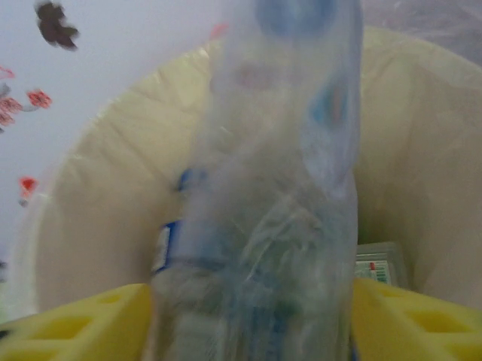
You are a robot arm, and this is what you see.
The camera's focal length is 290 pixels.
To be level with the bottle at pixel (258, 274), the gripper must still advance 10 mm.
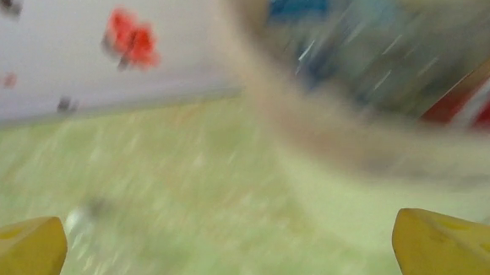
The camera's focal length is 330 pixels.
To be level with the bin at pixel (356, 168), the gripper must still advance 79 mm.
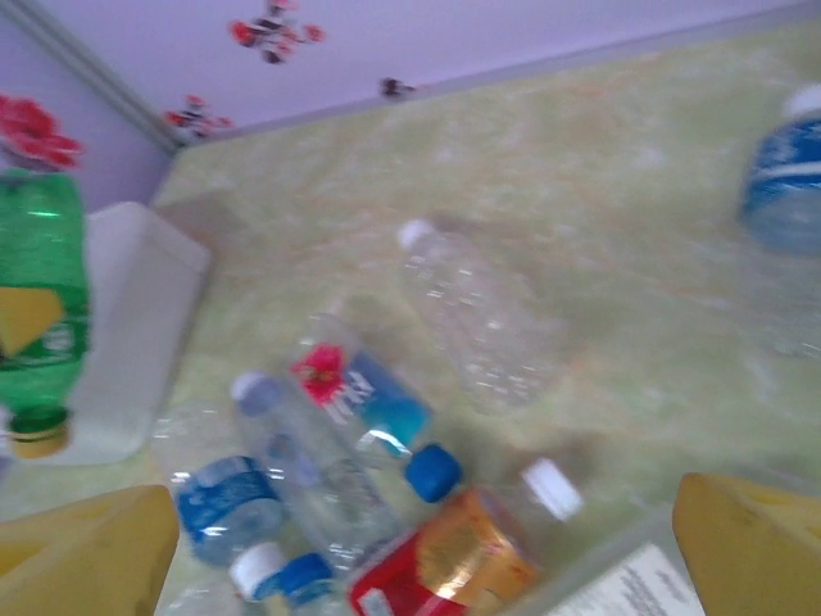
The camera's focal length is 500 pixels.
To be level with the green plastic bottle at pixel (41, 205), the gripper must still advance 180 mm.
